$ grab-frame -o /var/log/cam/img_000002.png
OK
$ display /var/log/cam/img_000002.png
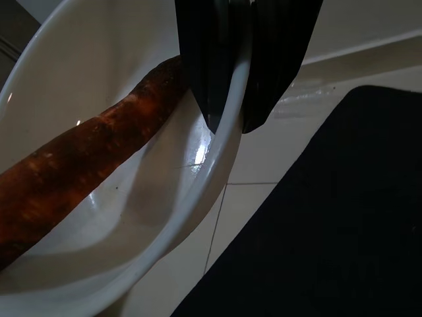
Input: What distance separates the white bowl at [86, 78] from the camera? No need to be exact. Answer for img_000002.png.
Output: Around 16 centimetres.
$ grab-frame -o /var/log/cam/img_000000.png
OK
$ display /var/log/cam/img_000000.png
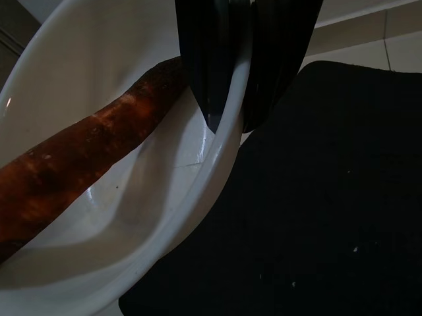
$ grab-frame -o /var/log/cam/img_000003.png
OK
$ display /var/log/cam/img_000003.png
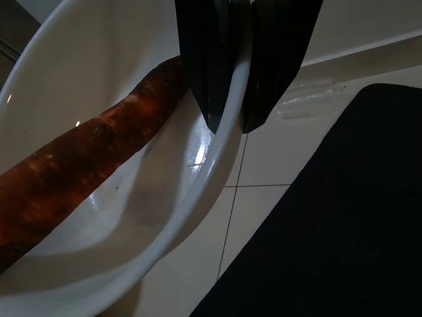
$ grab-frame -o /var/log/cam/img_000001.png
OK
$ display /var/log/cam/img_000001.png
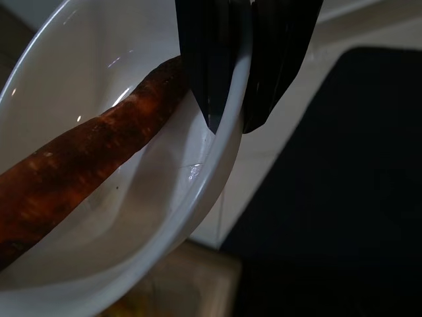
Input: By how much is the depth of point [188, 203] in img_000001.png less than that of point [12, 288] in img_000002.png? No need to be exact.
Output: 4 centimetres.
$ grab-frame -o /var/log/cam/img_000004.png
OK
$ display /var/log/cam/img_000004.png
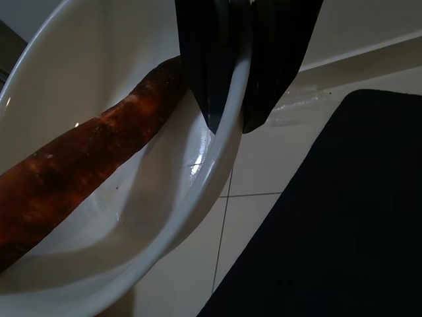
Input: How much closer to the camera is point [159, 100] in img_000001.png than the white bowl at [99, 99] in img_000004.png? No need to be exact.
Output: 3 centimetres.
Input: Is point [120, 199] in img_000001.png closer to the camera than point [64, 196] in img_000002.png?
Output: No.
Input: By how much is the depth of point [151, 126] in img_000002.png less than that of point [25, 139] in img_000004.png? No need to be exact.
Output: 3 centimetres.
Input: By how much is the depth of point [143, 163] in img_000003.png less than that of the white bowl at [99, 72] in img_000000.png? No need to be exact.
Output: 3 centimetres.
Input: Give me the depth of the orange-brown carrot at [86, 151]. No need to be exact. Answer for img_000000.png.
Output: Around 11 centimetres.
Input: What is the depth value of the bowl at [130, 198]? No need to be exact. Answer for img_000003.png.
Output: Around 13 centimetres.
